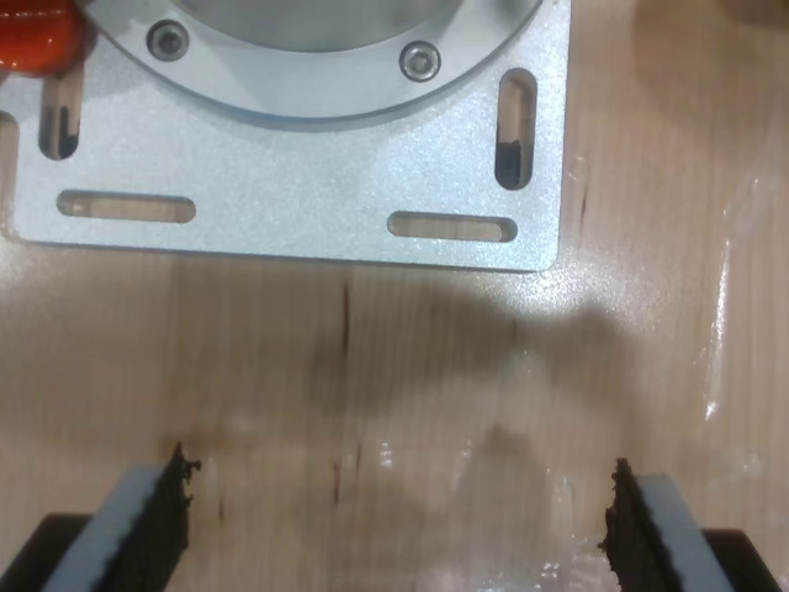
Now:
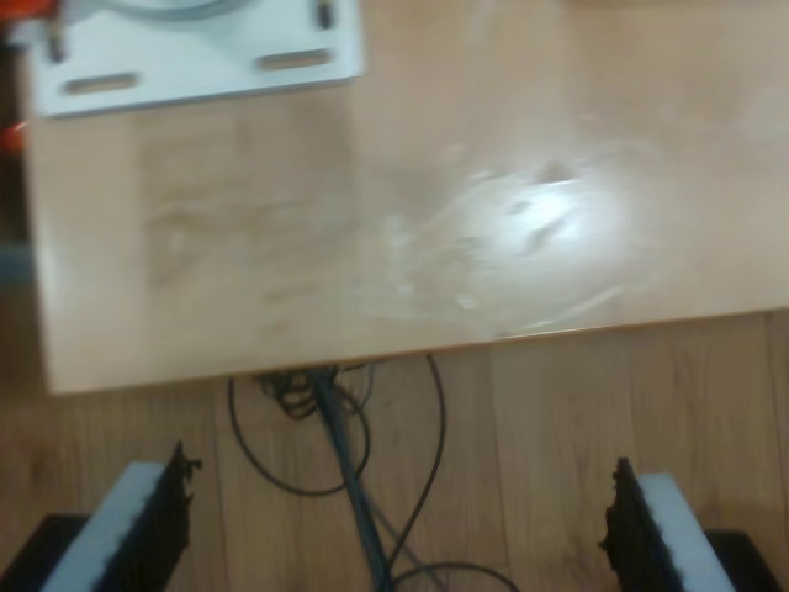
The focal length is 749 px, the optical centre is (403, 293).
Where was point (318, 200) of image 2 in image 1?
[437, 449]
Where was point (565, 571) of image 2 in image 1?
out of view
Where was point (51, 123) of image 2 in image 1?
[24, 250]
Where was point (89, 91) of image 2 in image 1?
[100, 212]
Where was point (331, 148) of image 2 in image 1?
[473, 370]
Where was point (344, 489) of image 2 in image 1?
out of view
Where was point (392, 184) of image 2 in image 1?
[559, 444]
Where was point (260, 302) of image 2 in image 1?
out of view
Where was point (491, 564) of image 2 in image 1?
out of view
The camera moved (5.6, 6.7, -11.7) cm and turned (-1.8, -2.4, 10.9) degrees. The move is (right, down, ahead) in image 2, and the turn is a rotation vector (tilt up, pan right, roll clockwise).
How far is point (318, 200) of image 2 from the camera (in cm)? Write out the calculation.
Match in image 1: (437, 449)
Lens distortion: small
Corrected for the turn = (437, 449) rotated by (1.8, 2.4, -10.9) degrees = (495, 413)
Disparity in y = 413 - 200 = 213 px
Pixels from centre = 413 - 293 = 120 px
Depth = (focal length * move down - pixels from centre * move ahead) / disparity = (749 * 6.7 - 120 * (-11.7)) / 213 = (5018.3 - (-1404)) / 213 = 6422.3 / 213 = 30.2 cm
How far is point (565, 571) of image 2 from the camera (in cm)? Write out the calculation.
Match in image 1: out of view, so can't triangulate
Depth by eye ~ 85.5 cm
